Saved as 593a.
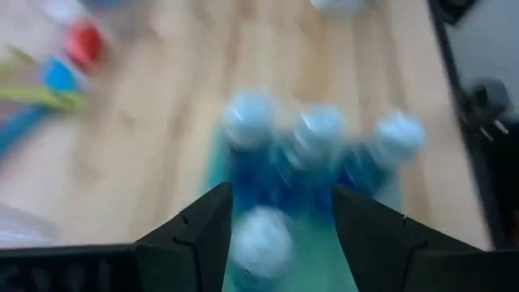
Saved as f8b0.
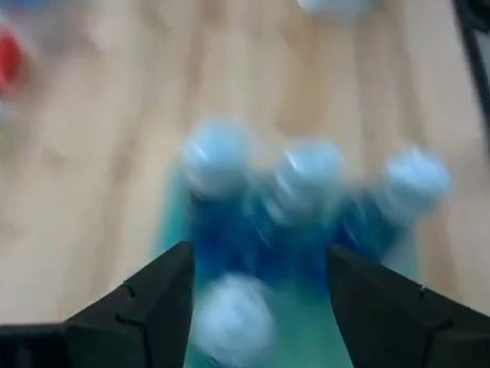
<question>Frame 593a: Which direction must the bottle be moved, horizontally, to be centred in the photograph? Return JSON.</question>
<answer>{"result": "left"}</answer>
